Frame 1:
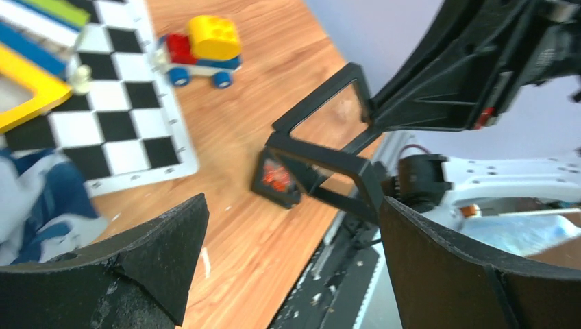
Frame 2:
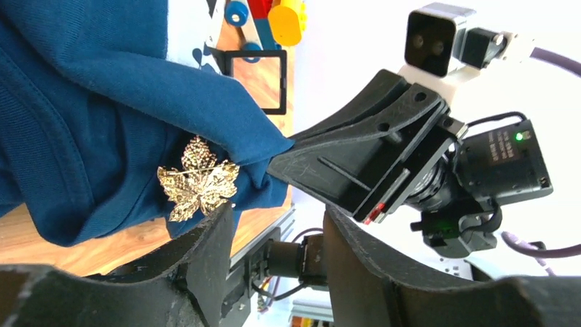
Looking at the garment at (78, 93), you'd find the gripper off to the right in this shot.
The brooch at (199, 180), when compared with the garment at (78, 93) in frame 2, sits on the right.
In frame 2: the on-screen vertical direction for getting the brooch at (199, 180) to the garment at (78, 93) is up
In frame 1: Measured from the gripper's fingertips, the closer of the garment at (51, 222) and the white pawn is the garment.
